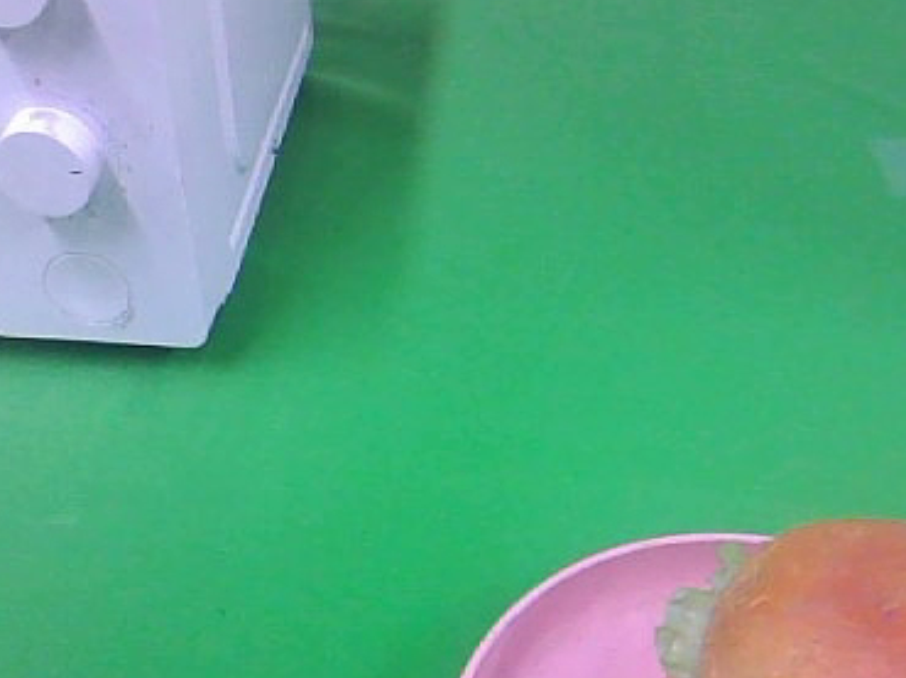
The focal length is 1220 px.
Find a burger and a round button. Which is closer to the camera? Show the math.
Burger: pixel (885, 640), depth: about 31.8 cm
Round button: pixel (45, 157), depth: about 43.9 cm
Compare the depths: 31.8 < 43.9
Closer to the camera: burger
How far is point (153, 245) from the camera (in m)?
0.481
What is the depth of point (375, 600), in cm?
44.9
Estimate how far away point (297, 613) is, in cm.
44.4
